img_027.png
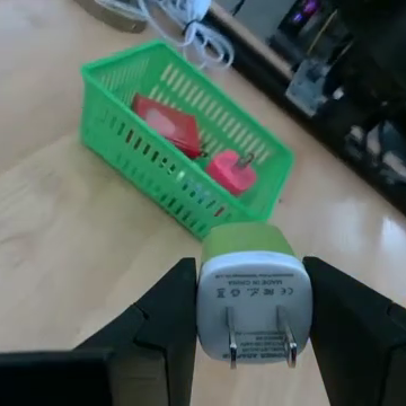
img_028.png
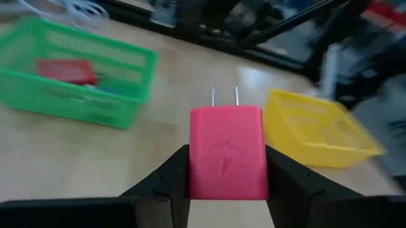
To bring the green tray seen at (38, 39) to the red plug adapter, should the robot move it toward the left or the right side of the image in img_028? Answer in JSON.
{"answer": "right"}

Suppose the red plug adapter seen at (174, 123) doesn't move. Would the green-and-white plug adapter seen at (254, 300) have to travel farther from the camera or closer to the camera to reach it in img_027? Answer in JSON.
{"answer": "farther"}

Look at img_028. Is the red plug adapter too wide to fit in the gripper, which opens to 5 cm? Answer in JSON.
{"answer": false}

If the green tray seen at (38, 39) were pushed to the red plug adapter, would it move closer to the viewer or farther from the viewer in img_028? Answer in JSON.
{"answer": "closer"}

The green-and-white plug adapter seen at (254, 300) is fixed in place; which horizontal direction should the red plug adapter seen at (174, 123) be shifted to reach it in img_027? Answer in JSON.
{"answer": "right"}

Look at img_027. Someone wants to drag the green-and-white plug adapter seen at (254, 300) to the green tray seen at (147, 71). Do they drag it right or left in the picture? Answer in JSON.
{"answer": "left"}

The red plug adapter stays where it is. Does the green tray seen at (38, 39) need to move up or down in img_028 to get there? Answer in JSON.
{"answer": "down"}

